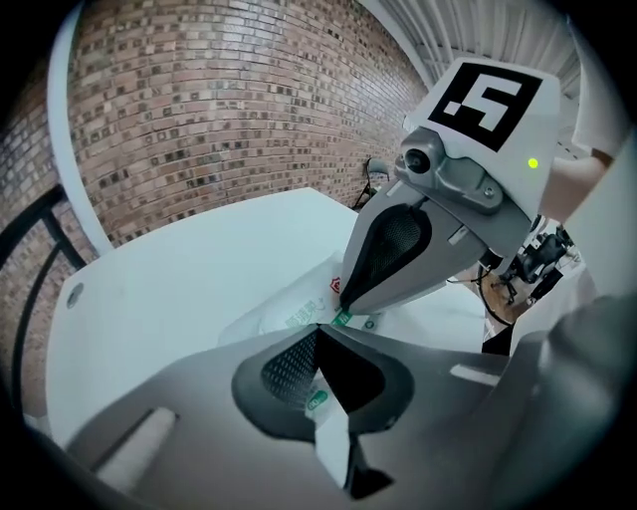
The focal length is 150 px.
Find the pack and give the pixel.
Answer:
(284, 318)

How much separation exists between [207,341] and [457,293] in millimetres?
411

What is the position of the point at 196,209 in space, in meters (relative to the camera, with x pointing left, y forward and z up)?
(0.785, 0.778, 0.268)

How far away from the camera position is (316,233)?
0.311 m

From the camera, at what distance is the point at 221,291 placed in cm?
18.3

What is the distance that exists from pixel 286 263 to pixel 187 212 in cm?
96.2

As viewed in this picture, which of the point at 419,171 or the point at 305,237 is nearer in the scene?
the point at 419,171

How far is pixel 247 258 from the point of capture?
235mm

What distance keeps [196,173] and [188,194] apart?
134mm

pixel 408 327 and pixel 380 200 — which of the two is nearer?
pixel 380 200

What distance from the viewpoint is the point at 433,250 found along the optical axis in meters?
0.093

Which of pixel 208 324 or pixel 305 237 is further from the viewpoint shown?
pixel 305 237

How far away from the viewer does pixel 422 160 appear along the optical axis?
0.090m

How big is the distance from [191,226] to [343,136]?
60.28 inches

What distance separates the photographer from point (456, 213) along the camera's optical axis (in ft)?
0.270

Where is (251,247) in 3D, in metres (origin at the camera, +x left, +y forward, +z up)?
(0.124, 0.256, 0.008)

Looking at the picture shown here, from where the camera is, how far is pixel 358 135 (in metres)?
1.360

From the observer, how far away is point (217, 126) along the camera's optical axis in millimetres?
589
